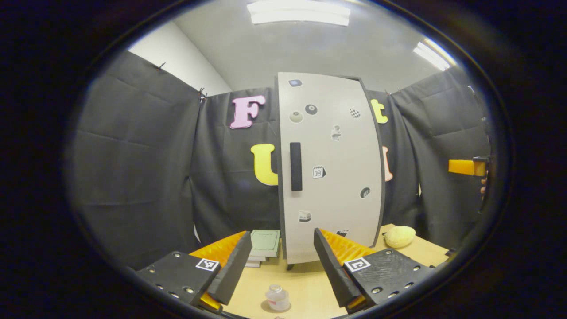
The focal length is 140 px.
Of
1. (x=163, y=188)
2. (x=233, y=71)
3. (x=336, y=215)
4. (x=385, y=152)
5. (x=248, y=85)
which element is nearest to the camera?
(x=336, y=215)

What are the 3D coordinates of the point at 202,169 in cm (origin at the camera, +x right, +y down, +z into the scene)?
(-65.1, 8.0, 101.9)

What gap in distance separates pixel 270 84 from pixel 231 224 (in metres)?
2.861

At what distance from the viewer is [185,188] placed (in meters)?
0.911

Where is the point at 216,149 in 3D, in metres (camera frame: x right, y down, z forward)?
(-0.533, -0.109, 1.062)

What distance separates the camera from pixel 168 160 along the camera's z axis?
0.780 meters

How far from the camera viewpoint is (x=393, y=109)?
39.29 inches

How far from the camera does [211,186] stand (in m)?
0.999

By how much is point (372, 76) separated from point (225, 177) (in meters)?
2.940

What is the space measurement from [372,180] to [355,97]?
1.230ft

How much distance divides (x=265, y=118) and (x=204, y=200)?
91.4 cm

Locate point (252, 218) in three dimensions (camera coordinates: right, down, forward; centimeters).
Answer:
(-21.9, 47.9, 93.9)

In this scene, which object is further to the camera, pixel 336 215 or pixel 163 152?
pixel 163 152

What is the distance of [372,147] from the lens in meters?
0.430

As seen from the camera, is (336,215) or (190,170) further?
(190,170)

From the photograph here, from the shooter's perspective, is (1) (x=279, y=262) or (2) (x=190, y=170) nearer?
(1) (x=279, y=262)

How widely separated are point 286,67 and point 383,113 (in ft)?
6.263

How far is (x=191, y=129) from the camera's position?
1058 millimetres

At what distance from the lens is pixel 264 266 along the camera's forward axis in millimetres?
524

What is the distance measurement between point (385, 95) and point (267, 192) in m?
1.608

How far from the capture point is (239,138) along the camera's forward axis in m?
1.073

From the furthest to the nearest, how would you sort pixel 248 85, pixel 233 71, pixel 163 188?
pixel 248 85, pixel 233 71, pixel 163 188

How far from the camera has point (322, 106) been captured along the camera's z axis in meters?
0.479
